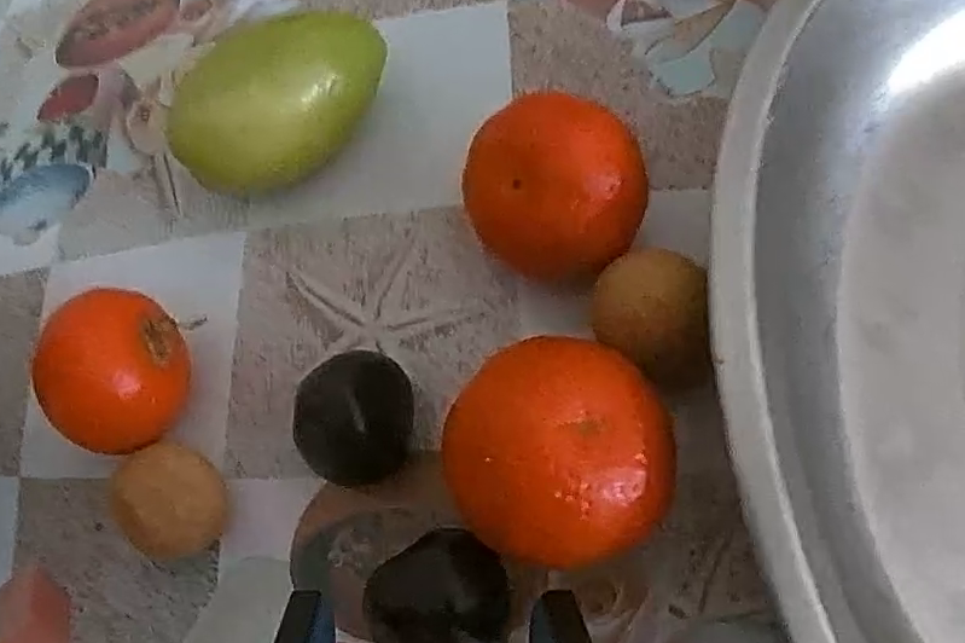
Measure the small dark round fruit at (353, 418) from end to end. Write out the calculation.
Physical size ≈ 2.6 cm
Opposite edges: (353, 351), (353, 486)
Size in the image = 486 - 351 = 135 px
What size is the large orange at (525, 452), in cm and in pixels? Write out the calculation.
Physical size ≈ 3.9 cm
Opposite edges: (442, 452), (674, 452)
Size in the image = 674 - 442 = 232 px
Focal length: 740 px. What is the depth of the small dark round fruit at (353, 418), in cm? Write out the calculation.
Distance from the camera = focal length * physical size / size in the image = 740 * 2.6 / 135 = 14.3 cm
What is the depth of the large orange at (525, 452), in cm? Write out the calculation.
Distance from the camera = focal length * physical size / size in the image = 740 * 3.9 / 232 = 12.4 cm
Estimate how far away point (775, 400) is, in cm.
10.8
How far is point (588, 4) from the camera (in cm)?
16.4
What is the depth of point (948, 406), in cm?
12.5
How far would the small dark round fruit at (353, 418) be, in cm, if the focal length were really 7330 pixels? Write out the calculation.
Distance from the camera = focal length * physical size / size in the image = 7330 * 2.6 / 135 = 141.2 cm
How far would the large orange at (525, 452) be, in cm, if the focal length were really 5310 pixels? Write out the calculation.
Distance from the camera = focal length * physical size / size in the image = 5310 * 3.9 / 232 = 89.3 cm
